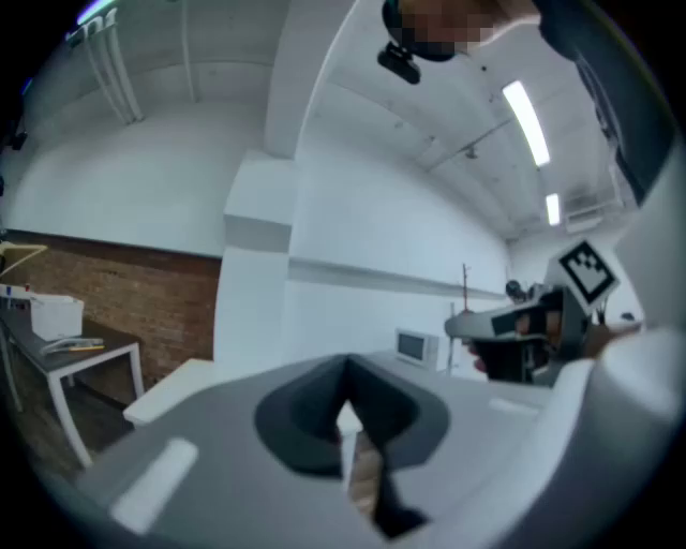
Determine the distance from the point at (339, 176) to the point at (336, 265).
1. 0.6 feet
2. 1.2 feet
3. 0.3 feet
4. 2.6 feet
4. 2.6 feet
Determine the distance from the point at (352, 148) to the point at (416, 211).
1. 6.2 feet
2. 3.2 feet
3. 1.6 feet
2. 3.2 feet
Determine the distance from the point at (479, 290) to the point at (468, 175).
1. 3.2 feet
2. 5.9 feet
2. 5.9 feet
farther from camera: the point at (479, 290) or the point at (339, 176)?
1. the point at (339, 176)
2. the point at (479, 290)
2. the point at (479, 290)
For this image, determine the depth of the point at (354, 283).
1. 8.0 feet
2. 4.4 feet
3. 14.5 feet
2. 4.4 feet
